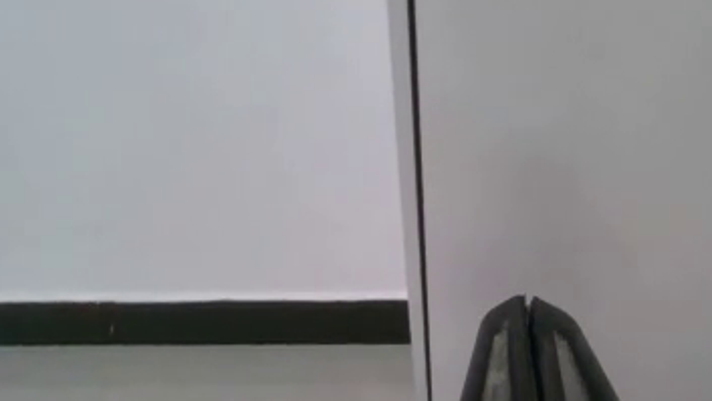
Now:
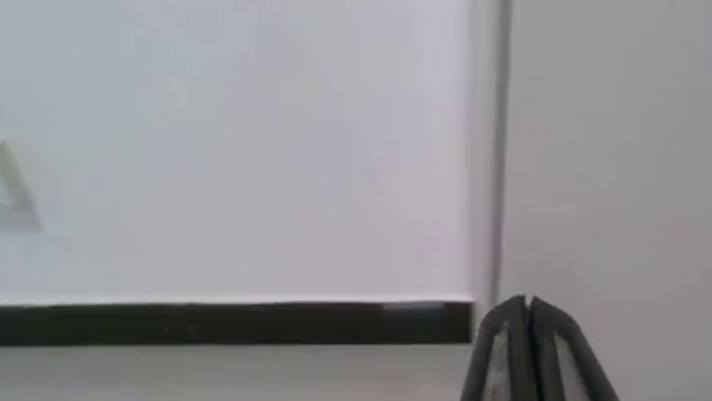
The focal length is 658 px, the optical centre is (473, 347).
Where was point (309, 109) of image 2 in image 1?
[212, 82]
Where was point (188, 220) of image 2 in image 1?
[85, 210]
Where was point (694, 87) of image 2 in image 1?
[664, 91]
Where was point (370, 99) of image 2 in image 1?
[285, 70]
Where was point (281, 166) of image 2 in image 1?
[186, 149]
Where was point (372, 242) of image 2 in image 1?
[303, 236]
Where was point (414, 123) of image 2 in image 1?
[342, 100]
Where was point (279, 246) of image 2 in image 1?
[196, 240]
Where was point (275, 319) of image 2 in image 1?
[199, 319]
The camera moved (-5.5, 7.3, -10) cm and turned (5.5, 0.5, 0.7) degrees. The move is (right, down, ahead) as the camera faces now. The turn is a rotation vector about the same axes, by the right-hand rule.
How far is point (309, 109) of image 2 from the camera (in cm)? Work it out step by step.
In image 1: (212, 82)
Lens distortion: small
With the camera's turn undone = (212, 82) rotated by (-5.5, -0.5, -0.7) degrees = (211, 155)
Disparity in x = 211 - 309 = -98 px
Pixels from centre = 211 - 473 = -262 px
Depth = (focal length * move right - pixels from centre * move ahead) / disparity = (658 * (-5.5) - (-262) * (-10)) / (-98) = (-3619 - 2620) / (-98) = -6239 / (-98) = 63.7 cm
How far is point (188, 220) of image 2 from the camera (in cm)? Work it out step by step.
In image 1: (85, 210)
Lens distortion: small
With the camera's turn undone = (85, 210) rotated by (-5.5, -0.5, -0.7) degrees = (82, 279)
Disparity in x = 82 - 188 = -106 px
Pixels from centre = 82 - 473 = -391 px
Depth = (focal length * move right - pixels from centre * move ahead) / disparity = (658 * (-5.5) - (-391) * (-10)) / (-106) = (-3619 - 3910) / (-106) = -7529 / (-106) = 71.0 cm
